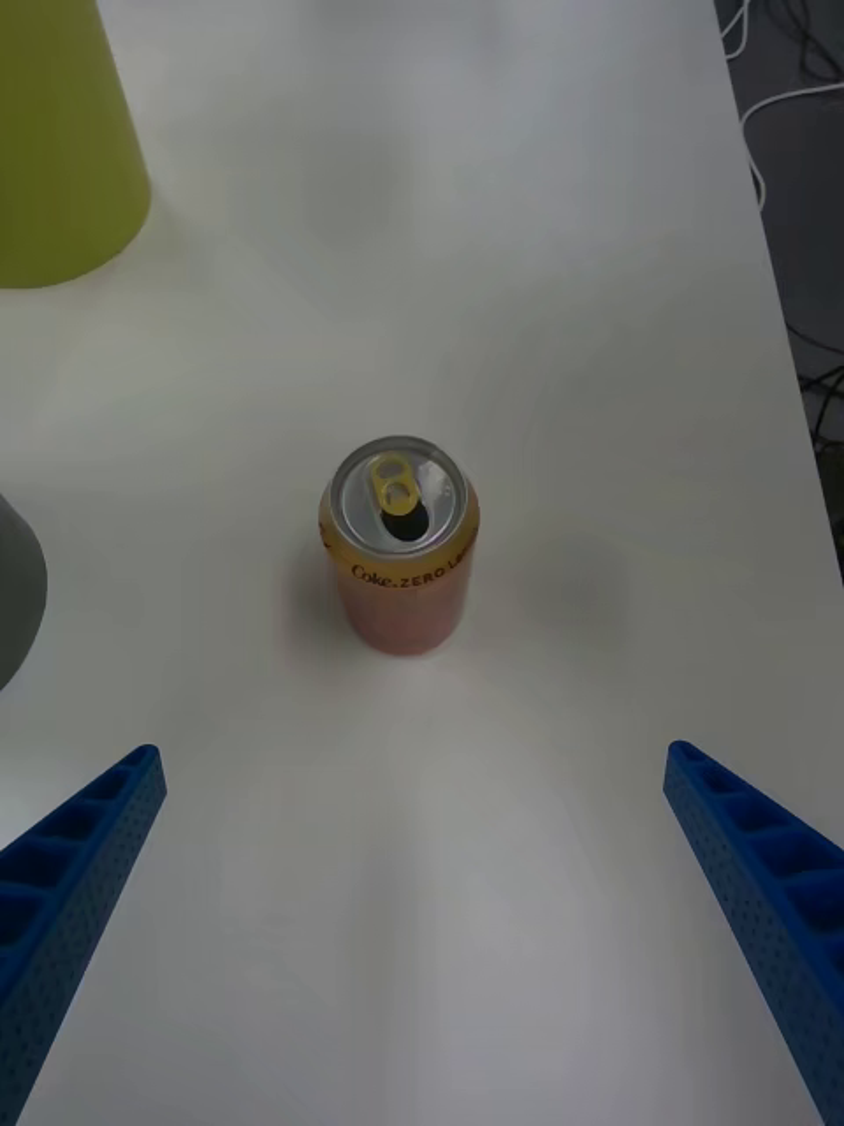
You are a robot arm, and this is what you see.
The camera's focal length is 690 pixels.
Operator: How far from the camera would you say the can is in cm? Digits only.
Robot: 26.3
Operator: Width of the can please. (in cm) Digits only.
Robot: 5.9
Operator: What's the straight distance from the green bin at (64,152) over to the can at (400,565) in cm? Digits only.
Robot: 36.1
